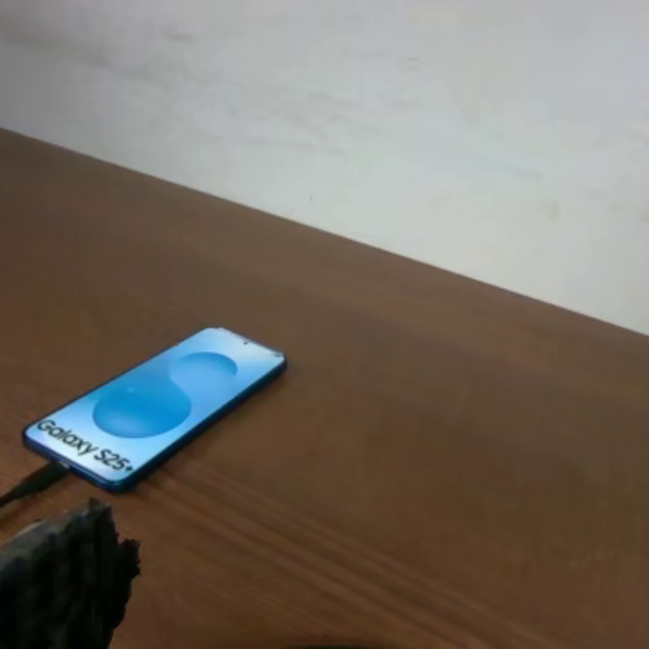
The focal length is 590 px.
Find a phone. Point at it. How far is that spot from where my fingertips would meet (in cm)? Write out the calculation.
Where the fingertips would meet: at (402, 537), depth ≈ 9.5 cm
Phone: at (114, 433), depth ≈ 33.8 cm
Ahead = object depth - fingertip depth = 33.8 - 9.5 = 24.3 cm
Right of the fingertips ≈ -16.8 cm
Down from the fingertips ≈ 3.0 cm
Straight-line distance = sqrt(ahead^2 + right^2 + down^2) = sqrt(24.3^2 + (-16.8)^2 + 3.0^2) = 29.7 cm
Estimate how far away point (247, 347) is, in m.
0.44
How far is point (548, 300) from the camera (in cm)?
63.3
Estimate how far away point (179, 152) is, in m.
0.73
